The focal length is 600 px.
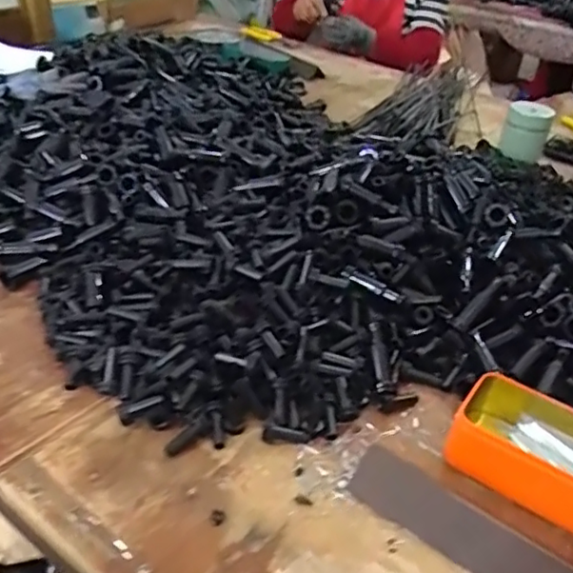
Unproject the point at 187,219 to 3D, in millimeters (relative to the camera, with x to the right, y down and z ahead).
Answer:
(-103, -70, 627)

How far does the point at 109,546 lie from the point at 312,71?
999mm

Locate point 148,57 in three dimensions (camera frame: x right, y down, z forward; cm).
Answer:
(-22.4, -37.1, 97.2)

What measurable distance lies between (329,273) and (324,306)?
4.2 cm

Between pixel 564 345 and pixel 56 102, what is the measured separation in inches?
29.03

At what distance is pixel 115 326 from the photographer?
21.50 inches

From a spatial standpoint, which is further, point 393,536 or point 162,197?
point 162,197

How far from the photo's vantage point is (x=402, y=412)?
51.5cm

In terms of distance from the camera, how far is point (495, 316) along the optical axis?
581mm

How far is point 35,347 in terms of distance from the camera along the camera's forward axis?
0.545 metres

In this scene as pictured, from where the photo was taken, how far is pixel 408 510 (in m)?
0.442

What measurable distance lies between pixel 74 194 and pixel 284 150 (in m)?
0.249

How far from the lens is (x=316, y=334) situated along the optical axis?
0.546m

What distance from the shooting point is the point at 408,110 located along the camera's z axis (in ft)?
3.429

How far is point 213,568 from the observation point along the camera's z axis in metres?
0.396

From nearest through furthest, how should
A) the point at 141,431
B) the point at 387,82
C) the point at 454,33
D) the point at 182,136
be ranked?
the point at 141,431
the point at 182,136
the point at 387,82
the point at 454,33

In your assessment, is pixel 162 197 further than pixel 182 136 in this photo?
No

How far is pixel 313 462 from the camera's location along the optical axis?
18.46 inches

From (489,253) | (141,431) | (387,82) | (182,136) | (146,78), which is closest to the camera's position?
(141,431)

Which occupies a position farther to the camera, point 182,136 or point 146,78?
point 146,78

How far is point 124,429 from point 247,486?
11.1cm

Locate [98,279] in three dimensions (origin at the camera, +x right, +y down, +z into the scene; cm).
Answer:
(-18.3, -0.7, 58.5)

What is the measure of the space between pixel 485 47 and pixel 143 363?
7.159 feet
